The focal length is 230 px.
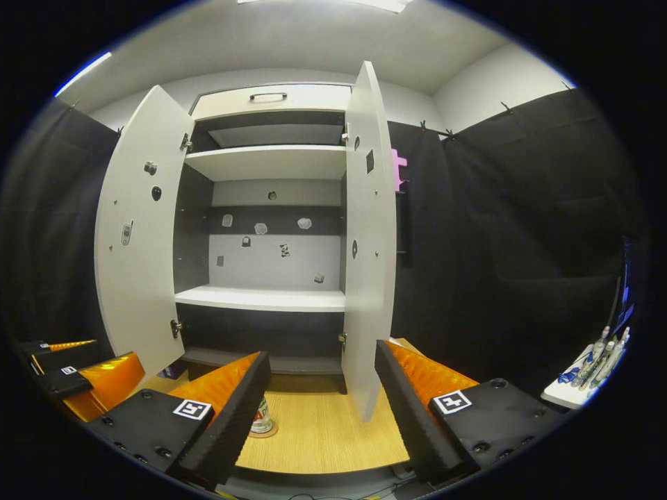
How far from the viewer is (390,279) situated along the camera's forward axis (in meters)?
0.293

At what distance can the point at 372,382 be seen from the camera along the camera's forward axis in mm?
305

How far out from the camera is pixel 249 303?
510mm

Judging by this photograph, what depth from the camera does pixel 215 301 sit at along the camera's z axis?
48.9 cm

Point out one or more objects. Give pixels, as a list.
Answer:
- bottle (261, 416)

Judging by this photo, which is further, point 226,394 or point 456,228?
point 456,228

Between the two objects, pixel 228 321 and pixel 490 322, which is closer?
pixel 228 321

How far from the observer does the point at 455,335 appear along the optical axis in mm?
1109

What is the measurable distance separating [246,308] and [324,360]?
0.316 m

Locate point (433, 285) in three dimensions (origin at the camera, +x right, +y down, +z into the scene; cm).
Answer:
(55.6, 21.4, 112.1)

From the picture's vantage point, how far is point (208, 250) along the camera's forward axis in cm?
77.8

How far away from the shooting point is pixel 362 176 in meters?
0.424

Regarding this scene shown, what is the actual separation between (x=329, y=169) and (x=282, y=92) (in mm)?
372

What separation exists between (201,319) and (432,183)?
1360 millimetres

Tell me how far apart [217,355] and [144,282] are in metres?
0.358

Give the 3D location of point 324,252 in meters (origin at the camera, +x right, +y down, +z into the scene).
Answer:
(-0.037, 0.011, 0.877)

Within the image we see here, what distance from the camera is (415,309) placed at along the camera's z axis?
3.633ft

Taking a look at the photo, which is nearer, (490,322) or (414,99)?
(490,322)
